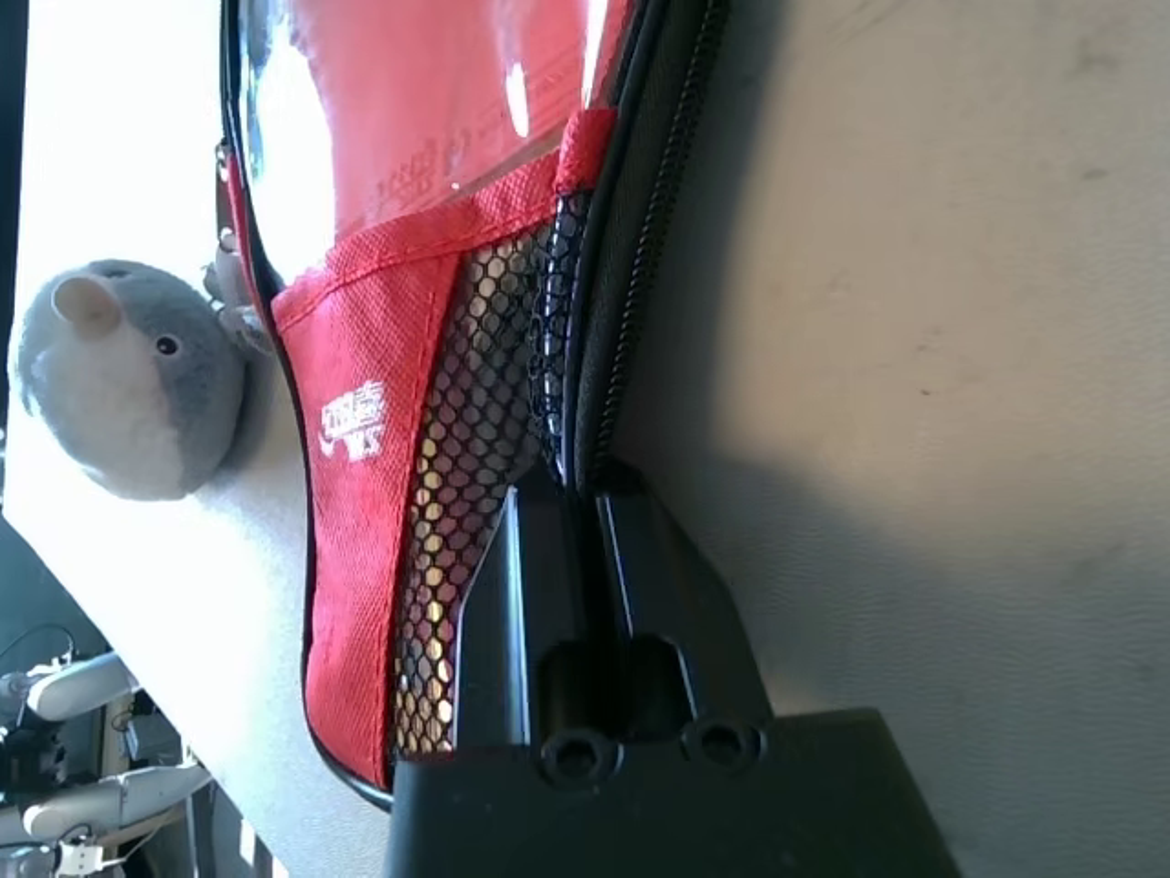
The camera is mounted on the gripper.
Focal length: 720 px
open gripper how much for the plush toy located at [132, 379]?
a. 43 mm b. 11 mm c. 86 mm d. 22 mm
c
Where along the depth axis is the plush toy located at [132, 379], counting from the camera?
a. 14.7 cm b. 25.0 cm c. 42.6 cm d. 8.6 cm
b
